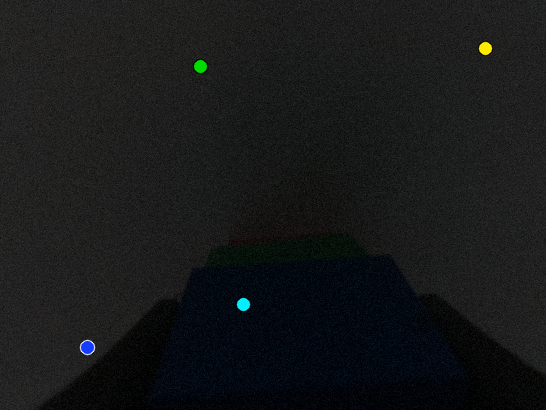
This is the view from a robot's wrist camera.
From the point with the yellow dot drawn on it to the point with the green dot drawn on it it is 125 mm.
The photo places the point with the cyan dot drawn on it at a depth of 117 mm.
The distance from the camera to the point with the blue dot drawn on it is 244 mm.
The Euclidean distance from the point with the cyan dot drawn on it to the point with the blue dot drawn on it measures 157 mm.
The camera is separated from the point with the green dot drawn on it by 228 mm.
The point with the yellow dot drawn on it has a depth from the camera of 225 mm.
